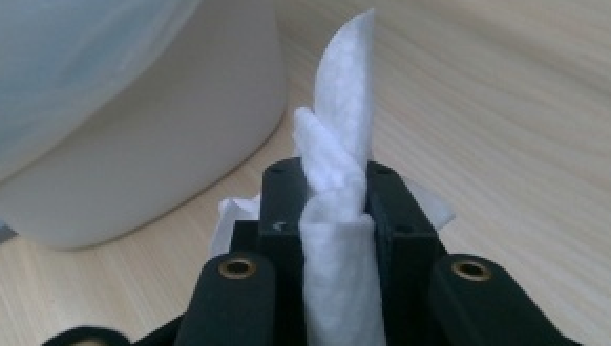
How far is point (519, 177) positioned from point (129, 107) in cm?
18.5

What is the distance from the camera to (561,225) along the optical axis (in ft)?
0.695

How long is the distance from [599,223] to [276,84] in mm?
168

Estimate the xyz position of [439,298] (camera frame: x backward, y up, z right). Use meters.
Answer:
(-0.069, -0.019, 0.020)

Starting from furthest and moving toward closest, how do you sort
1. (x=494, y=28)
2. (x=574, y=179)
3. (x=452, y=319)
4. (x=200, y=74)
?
(x=494, y=28) → (x=574, y=179) → (x=200, y=74) → (x=452, y=319)

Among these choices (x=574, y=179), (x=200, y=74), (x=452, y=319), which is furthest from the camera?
(x=574, y=179)

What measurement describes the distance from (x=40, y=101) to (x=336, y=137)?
0.096m

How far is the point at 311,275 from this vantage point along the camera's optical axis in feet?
0.255

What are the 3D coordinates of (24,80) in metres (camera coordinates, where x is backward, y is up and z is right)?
(-0.130, 0.027, -0.084)

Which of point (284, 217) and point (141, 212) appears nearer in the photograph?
point (284, 217)

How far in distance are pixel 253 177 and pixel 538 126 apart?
0.154 meters

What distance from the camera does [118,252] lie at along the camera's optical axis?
0.233 meters

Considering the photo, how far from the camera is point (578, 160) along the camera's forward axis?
0.759ft

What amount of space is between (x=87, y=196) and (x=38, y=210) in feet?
0.073

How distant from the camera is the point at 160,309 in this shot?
0.694ft

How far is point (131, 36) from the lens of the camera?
13.7 centimetres

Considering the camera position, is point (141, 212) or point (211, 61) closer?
point (211, 61)

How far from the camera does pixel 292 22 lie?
33.5 centimetres

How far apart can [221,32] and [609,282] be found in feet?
0.631

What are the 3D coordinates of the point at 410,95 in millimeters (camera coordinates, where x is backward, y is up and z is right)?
(-273, 46, 62)

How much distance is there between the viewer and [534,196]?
0.222m

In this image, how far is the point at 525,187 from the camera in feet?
0.741
